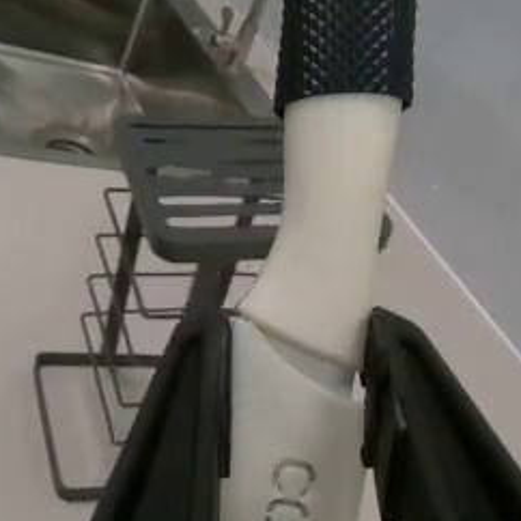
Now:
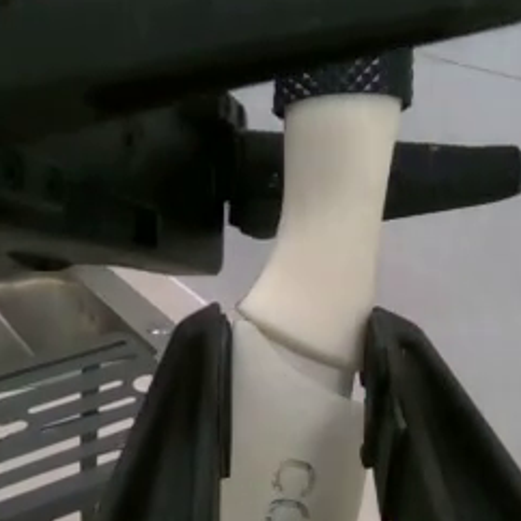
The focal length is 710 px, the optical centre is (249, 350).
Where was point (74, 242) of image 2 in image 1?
moved
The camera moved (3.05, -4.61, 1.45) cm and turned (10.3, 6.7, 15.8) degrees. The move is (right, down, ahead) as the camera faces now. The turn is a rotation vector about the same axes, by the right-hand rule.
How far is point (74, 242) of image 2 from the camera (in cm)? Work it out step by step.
In image 1: it moved, so can't triangulate
Estimated depth ≈ 13.4 cm
